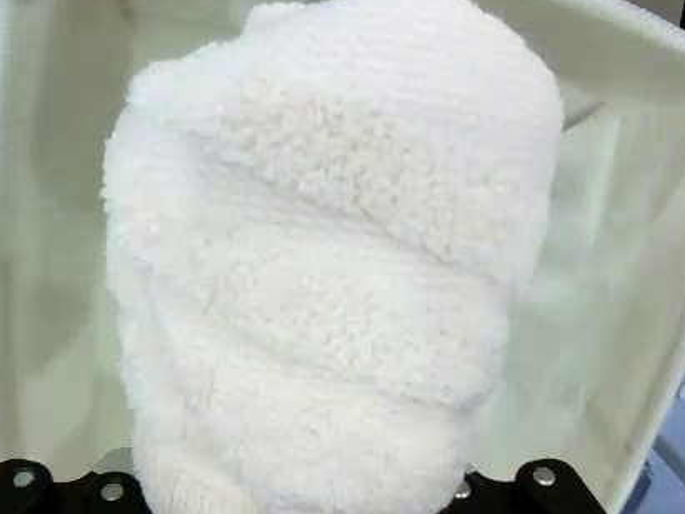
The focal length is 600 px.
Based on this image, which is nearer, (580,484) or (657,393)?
(580,484)

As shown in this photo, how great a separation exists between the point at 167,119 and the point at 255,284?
0.03m

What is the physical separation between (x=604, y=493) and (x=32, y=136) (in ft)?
0.82

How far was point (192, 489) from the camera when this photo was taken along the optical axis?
85mm

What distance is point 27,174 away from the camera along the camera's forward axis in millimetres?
136

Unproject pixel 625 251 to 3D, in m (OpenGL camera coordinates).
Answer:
(0.120, 0.003, -0.237)

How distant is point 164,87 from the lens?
0.268ft

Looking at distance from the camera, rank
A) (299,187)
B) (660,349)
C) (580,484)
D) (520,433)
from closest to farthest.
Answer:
(299,187) < (580,484) < (660,349) < (520,433)

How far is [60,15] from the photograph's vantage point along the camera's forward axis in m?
0.13

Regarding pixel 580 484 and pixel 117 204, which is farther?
pixel 580 484

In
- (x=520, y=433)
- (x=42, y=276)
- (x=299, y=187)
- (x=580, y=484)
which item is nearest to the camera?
(x=299, y=187)

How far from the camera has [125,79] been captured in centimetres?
22.2

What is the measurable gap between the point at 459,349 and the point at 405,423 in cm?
1.3

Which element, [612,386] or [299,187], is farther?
[612,386]

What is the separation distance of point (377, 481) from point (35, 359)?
0.12 m

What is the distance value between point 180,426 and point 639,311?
201 mm

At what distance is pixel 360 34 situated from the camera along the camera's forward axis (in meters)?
0.08

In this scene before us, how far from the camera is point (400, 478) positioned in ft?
0.27

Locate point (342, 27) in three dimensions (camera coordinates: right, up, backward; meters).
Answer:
(0.000, 0.031, -0.078)

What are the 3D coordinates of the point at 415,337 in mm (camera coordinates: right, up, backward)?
(10, -11, -80)

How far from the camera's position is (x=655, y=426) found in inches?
8.40

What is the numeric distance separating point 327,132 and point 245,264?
0.02 meters

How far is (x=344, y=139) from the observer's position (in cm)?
7.6
